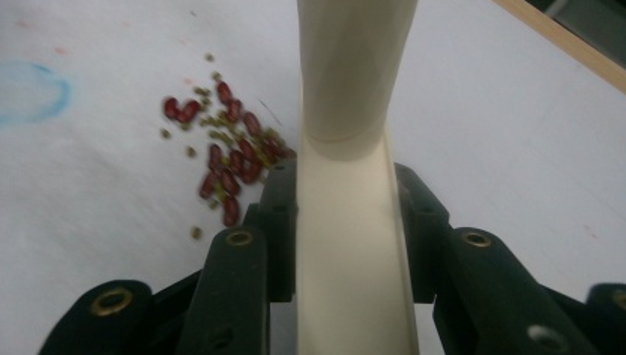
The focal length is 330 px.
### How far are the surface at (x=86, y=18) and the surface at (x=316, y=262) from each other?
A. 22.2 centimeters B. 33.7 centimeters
A.

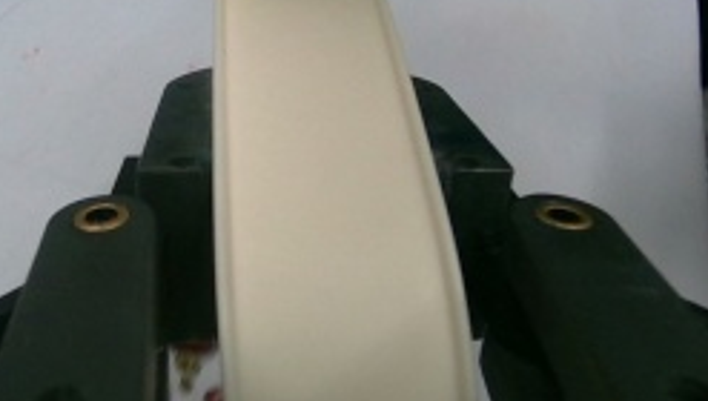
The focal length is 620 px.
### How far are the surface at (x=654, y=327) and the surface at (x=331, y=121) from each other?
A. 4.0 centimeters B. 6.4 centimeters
A.

